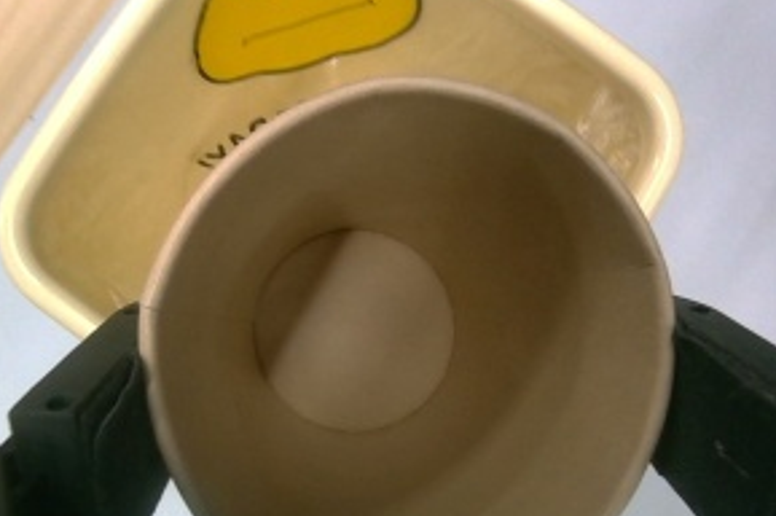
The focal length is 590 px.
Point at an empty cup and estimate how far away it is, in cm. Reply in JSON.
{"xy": [406, 342], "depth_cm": 16.6}
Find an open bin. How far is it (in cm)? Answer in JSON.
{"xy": [87, 213], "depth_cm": 18.9}
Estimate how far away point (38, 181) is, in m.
0.161
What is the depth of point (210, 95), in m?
0.233
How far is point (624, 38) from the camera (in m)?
0.319
